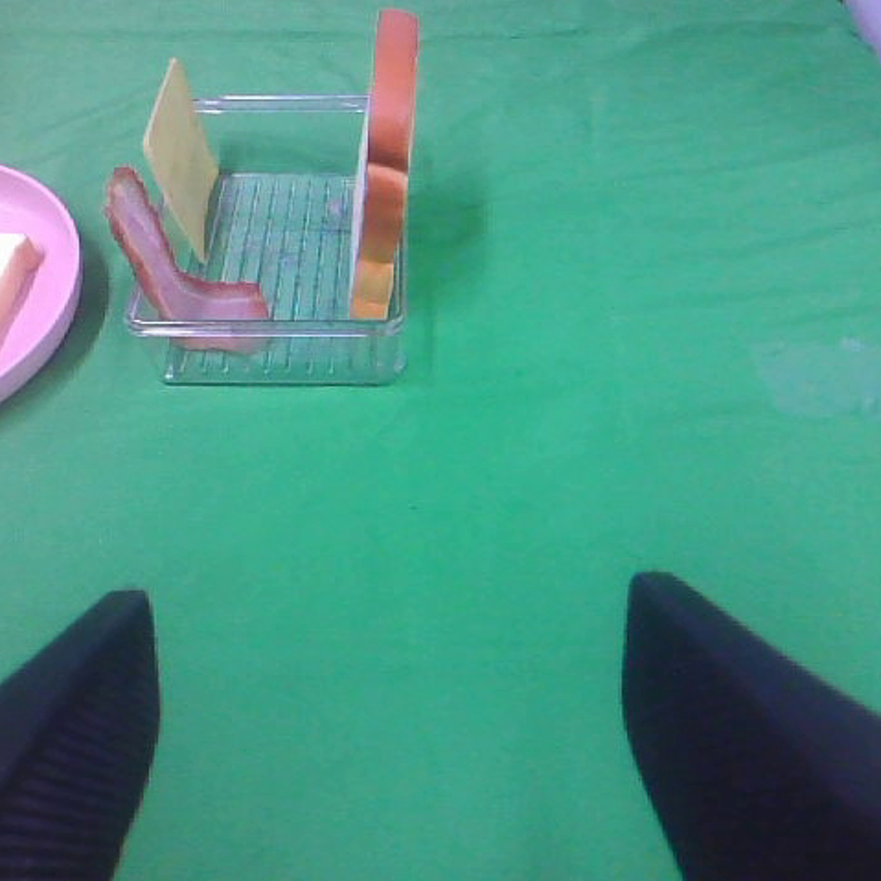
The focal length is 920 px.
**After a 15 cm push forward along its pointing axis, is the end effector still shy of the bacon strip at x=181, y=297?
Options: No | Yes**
Yes

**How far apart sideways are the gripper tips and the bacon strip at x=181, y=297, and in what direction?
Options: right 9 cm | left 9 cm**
left 9 cm

